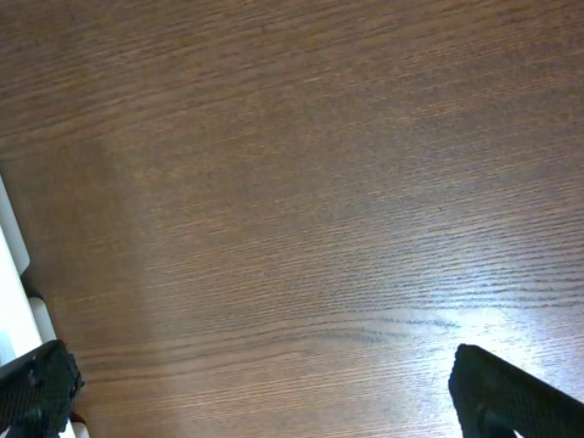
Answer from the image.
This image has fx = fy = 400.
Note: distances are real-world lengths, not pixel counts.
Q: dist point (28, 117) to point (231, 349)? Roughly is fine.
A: 8 in
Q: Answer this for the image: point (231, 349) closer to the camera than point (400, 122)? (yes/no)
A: no
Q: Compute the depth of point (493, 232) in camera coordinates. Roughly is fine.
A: 10 in
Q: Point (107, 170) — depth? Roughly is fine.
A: 9 in
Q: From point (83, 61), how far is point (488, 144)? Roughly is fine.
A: 9 in
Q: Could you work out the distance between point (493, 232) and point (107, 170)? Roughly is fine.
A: 9 in
